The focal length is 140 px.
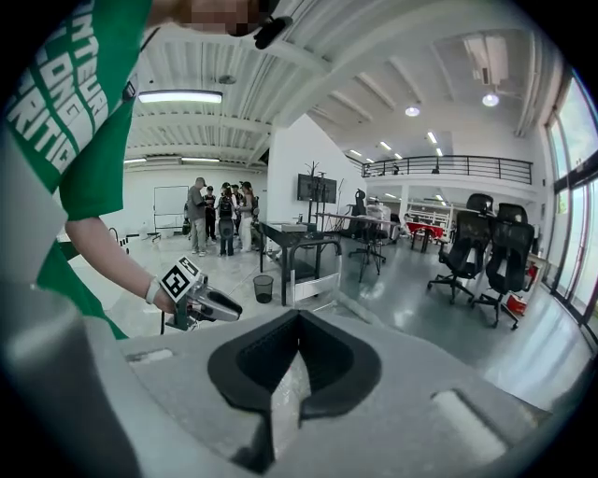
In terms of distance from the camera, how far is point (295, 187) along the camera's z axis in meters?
3.49

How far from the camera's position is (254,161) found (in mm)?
4252

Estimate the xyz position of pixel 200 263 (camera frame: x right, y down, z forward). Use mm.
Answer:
(-1892, 400, 2321)

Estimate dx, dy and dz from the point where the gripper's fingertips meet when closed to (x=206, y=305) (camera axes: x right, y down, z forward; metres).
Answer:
(-0.199, 0.085, 0.152)

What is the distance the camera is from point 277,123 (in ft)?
7.11

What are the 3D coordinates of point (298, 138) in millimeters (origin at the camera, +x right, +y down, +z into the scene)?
(-57, -2670, 3138)

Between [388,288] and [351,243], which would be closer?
[388,288]

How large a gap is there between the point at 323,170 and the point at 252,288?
357.8 cm

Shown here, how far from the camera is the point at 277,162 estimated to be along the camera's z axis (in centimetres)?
245.3

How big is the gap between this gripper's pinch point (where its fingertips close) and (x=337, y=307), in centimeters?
138.2

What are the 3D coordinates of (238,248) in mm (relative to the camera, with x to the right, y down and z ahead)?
(-1571, 159, 3400)

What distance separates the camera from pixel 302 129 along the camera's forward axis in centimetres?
312.1

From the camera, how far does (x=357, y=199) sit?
2213 mm

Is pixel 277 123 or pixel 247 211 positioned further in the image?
pixel 247 211

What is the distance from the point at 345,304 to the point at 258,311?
915 mm

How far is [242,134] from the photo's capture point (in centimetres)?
280.3

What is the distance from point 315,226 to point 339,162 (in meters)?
3.50

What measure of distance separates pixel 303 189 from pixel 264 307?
2916mm

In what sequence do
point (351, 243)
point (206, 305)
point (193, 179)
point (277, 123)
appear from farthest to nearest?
point (193, 179) > point (351, 243) > point (277, 123) > point (206, 305)

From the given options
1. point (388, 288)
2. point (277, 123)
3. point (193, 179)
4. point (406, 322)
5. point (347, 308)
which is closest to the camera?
point (406, 322)

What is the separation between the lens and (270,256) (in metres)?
2.14

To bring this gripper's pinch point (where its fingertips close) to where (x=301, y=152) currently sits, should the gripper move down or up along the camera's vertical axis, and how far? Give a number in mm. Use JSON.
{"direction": "up", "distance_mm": 2390}

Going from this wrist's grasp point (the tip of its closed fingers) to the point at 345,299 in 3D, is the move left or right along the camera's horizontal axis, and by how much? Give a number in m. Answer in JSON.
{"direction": "right", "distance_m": 0.450}

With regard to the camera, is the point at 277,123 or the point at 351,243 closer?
the point at 277,123

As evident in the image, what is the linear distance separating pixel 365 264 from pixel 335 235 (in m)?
2.21

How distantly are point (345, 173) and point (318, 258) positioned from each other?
3.71 meters

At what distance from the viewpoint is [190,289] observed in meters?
0.26
